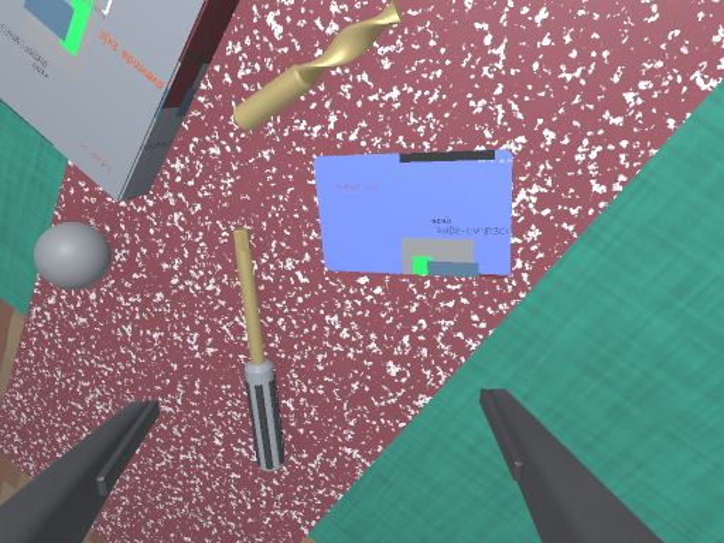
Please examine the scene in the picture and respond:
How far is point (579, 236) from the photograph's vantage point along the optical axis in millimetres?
203

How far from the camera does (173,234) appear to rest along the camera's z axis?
0.273 metres

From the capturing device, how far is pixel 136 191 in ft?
0.844

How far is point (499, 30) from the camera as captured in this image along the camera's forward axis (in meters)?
0.188

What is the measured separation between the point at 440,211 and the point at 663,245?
0.086 meters

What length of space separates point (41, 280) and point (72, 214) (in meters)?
0.060

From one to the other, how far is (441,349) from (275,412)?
0.100 m

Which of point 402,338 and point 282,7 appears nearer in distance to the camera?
point 282,7

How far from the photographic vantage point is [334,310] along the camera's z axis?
0.254 metres

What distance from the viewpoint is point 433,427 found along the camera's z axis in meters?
0.258

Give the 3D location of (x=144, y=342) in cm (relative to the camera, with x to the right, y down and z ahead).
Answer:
(-13.1, 4.3, 30.9)

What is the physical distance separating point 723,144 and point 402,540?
25.0cm

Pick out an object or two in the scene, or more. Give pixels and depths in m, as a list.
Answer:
- ball [72, 255]: 0.261 m
- card [417, 212]: 0.221 m
- screwdriver [259, 369]: 0.267 m

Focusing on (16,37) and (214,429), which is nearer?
(16,37)

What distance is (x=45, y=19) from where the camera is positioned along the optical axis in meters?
0.228

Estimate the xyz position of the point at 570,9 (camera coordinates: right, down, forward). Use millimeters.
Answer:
(72, -91, 178)

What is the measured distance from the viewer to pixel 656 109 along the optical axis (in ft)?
0.589

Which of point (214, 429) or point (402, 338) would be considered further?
point (214, 429)
